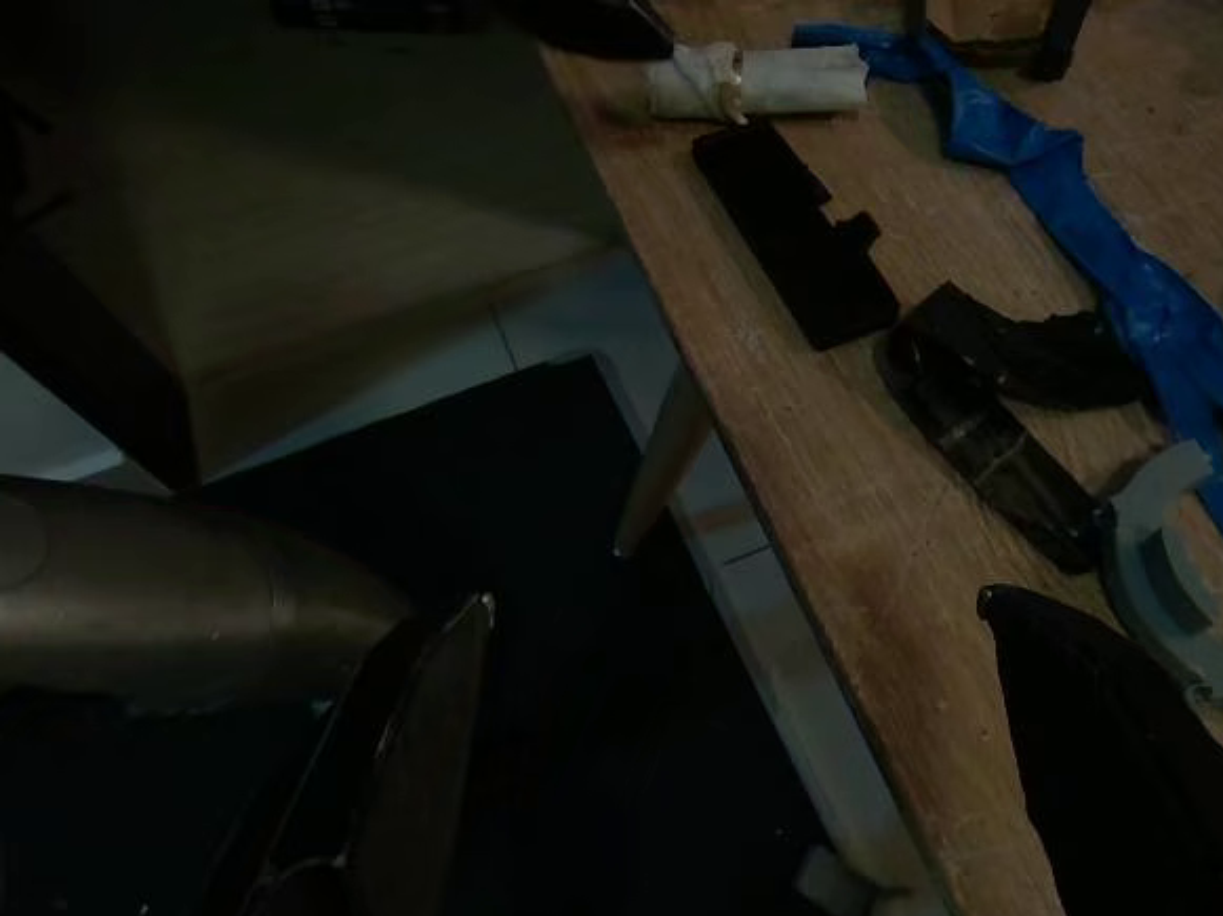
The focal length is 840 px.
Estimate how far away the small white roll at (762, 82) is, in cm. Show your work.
Actual span ~ 7.3 cm
Endpoints: (647, 82), (864, 82)
Apparent span = 864 - 647 = 217 px
Depth = focal length * actual span / apparent span = 840 * 7.3 / 217 = 28.3 cm
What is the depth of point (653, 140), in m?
0.291
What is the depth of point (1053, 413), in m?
0.242
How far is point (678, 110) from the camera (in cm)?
28.6
